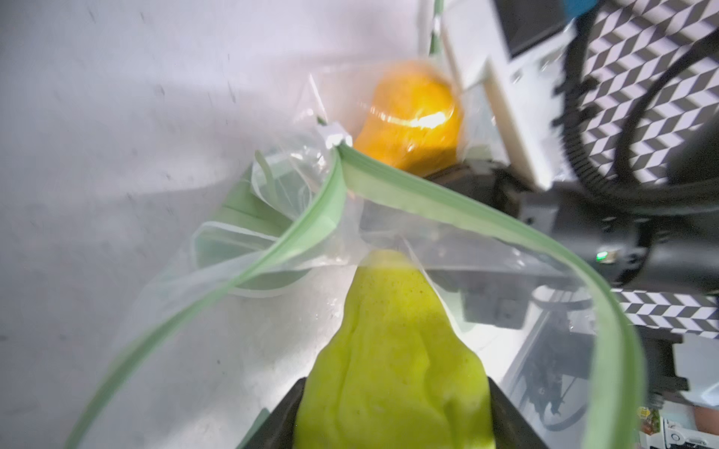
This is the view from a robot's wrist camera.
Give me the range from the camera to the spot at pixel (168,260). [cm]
11.0
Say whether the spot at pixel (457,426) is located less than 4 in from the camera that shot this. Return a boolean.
true
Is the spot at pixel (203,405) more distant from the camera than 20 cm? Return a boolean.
false
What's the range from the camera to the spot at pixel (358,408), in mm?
67
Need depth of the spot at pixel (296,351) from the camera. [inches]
5.7
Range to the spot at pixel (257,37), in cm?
14.3
